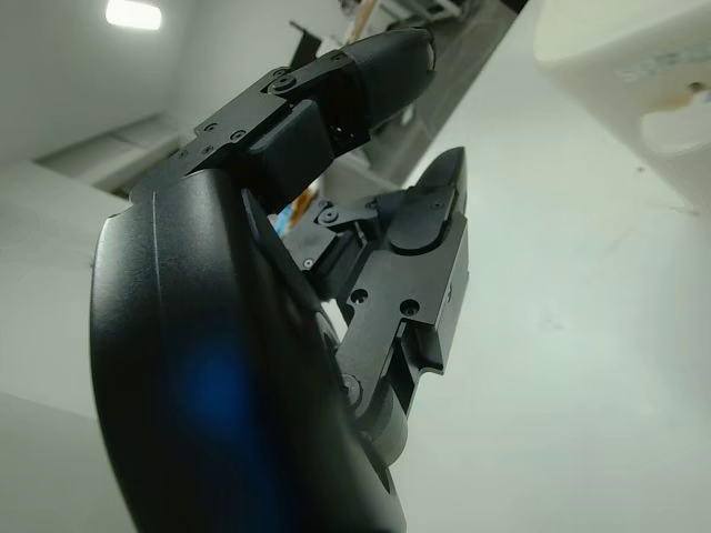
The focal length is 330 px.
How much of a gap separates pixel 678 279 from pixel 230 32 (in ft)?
9.239

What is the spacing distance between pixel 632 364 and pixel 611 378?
0.011 metres

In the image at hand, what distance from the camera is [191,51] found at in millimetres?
2365

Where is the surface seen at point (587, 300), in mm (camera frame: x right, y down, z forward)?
(125, 22, 171)

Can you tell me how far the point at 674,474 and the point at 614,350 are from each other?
0.051 m

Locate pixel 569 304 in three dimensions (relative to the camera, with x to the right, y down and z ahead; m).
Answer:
(0.120, 0.025, 0.178)

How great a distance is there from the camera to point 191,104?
8.283 ft

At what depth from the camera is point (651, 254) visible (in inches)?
6.02

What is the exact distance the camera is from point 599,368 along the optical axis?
6.05 inches

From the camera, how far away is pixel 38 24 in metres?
1.454

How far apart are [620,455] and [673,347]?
0.050 meters

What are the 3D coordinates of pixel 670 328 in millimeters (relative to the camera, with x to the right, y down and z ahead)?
(136, 30, 136)

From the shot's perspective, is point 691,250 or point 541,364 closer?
point 691,250

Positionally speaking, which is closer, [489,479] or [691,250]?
[691,250]

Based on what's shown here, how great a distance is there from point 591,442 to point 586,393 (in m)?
0.021

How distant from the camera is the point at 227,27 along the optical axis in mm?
2265

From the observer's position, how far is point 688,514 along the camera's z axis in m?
0.107

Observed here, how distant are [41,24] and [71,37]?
0.514 ft

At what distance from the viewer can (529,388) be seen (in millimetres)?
180

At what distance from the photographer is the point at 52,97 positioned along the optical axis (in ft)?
5.622
